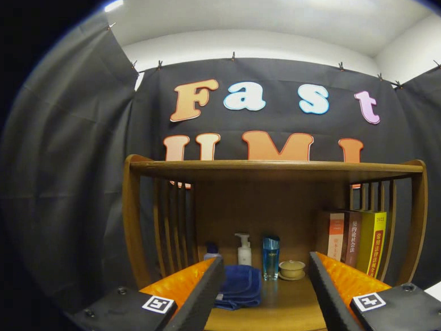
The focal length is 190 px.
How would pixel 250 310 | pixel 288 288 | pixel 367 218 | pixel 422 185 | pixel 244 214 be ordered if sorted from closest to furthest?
pixel 422 185
pixel 250 310
pixel 367 218
pixel 288 288
pixel 244 214

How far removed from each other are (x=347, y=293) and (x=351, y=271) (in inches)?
1.17

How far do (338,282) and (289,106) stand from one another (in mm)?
1018

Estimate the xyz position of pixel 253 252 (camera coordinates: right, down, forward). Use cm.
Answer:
(10.4, 35.1, 57.9)

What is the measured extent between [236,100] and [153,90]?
1.989 feet

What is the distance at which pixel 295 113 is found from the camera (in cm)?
90.8

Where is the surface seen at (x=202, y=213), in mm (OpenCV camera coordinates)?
(-70, 190, 642)

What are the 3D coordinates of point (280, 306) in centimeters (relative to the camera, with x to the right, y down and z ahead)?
(13.0, 42.0, 33.1)

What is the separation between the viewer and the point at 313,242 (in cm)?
55.2

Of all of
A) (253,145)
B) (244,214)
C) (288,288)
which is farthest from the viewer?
(253,145)

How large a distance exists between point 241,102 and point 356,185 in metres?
0.76

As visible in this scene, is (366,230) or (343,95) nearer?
(366,230)

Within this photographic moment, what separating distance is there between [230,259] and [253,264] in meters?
0.09

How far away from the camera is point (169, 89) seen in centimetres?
110.7

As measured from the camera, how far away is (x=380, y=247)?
294 mm

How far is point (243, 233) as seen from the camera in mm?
583

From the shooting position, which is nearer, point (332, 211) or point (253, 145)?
point (332, 211)

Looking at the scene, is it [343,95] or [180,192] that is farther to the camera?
[343,95]

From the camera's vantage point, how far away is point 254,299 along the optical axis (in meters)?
0.34

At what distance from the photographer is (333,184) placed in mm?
586

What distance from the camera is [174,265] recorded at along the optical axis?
0.42m

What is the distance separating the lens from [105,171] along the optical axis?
92.5 cm

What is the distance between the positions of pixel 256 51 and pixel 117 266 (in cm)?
189.7
